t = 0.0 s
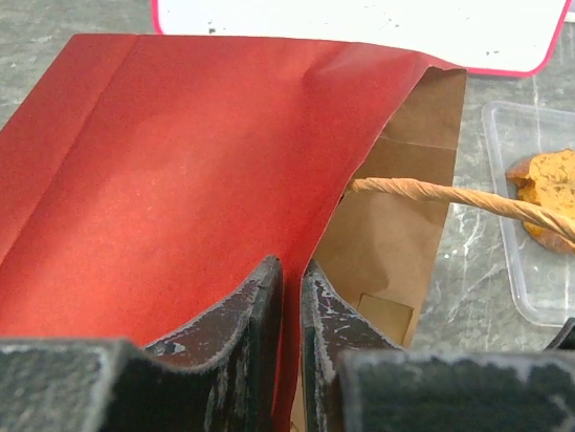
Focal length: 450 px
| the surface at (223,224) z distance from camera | 178 mm |
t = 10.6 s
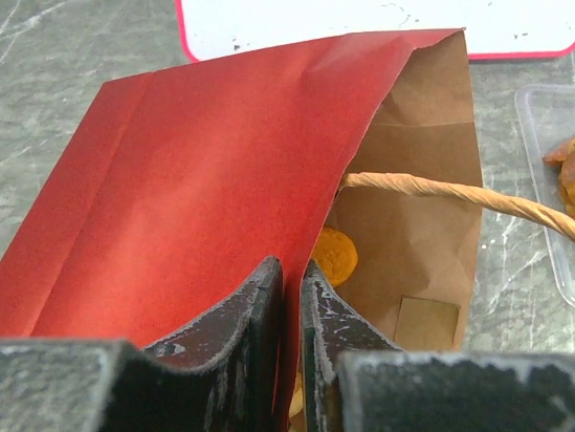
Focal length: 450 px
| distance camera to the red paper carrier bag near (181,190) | 209 mm |
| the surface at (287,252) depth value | 161 mm |
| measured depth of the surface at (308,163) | 176 mm |
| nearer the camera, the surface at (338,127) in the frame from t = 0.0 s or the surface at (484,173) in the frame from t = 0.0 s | the surface at (338,127) in the frame from t = 0.0 s |
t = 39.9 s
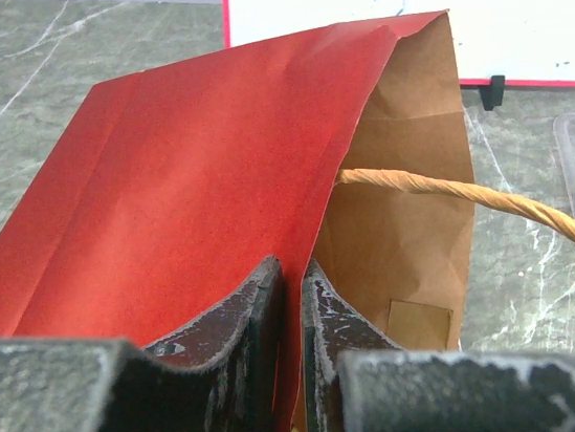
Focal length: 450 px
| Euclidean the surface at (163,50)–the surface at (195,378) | 513 mm |
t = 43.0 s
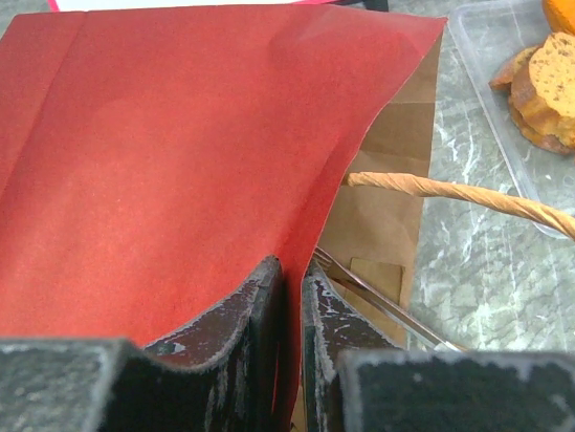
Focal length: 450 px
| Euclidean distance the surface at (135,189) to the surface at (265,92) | 72 mm |
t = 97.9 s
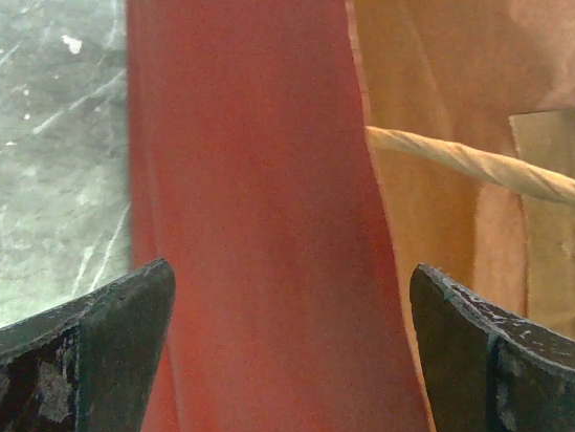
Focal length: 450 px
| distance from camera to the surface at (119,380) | 104 mm |
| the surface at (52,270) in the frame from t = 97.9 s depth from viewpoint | 311 mm |
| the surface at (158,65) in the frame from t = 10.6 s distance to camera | 484 mm |
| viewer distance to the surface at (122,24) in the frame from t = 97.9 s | 344 mm |
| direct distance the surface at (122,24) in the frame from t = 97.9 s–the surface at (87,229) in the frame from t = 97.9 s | 156 mm |
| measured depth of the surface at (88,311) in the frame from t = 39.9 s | 187 mm |
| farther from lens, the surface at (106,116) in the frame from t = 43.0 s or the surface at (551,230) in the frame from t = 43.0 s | the surface at (551,230) in the frame from t = 43.0 s |
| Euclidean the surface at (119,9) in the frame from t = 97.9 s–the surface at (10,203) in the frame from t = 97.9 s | 163 mm |
